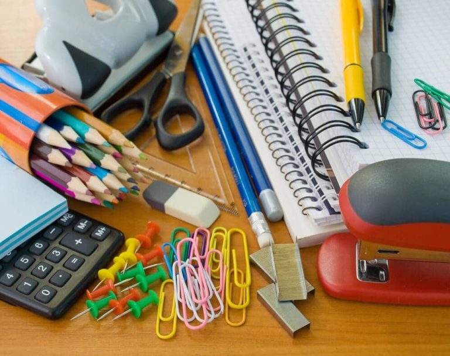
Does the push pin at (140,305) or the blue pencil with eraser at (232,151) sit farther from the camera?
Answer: The blue pencil with eraser, it's more distant.
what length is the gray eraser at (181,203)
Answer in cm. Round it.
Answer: About 4 cm, I think.
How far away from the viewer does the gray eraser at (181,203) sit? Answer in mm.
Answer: Estimated at 432 mm.
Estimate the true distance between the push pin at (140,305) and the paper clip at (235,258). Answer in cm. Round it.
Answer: 5 cm
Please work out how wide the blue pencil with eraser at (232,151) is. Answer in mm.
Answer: roughly 7 mm
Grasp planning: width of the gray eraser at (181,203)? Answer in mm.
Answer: I'd put it at 15 mm.
